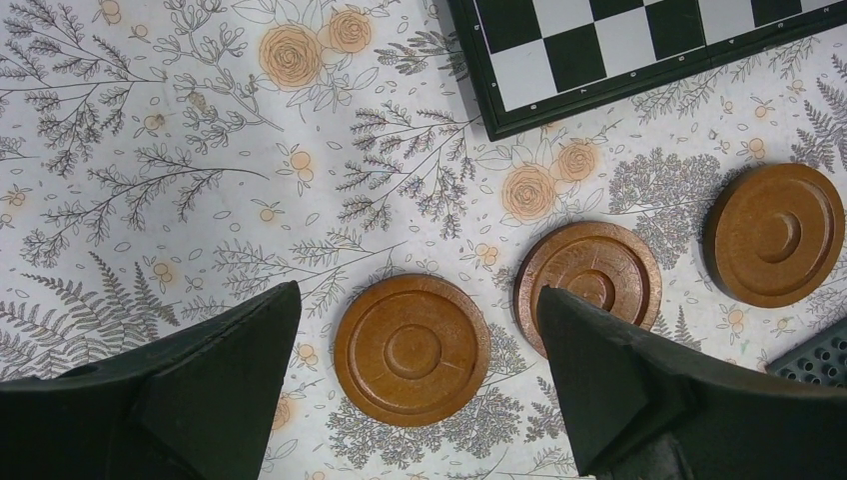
Estimate the coppery coaster at pixel (413,340)'s real width, not how big it looks in the image. Measure in centimeters. A rough figure will do.
Answer: 11 cm
Camera-to-dark coaster at pixel (774,225) range in centimeters? A rough figure will do.
Answer: 32 cm
